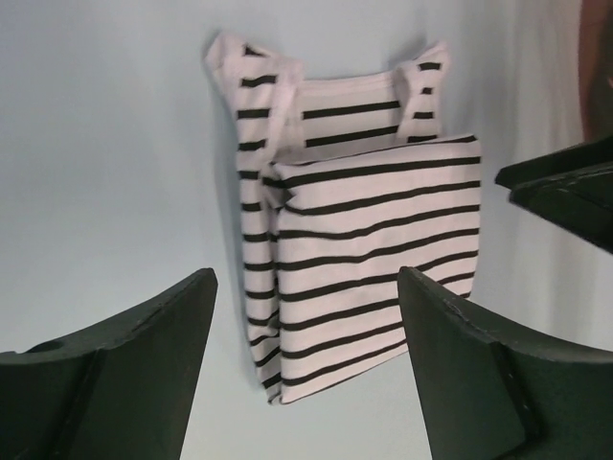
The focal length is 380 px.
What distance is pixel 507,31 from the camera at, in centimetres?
32
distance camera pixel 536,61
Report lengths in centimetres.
35
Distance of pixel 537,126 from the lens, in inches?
14
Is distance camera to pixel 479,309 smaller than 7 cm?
no
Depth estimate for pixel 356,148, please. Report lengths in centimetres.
26
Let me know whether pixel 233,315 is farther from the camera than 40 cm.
no
